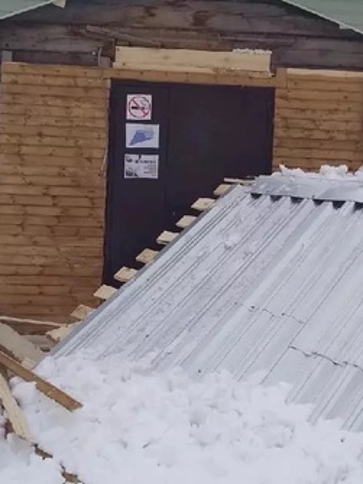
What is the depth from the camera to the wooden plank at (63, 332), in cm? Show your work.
Edge pixels: (47, 337), (77, 323)
Real size across the line of sight: about 23.6 cm
Apparent size = sqrt((77 - 47)^2 + (337 - 323)^2) = 33 px
Focal length: about 840 px
Distance = focal length * real size / apparent size = 840 * 23.6 / 33 = 600.7 cm
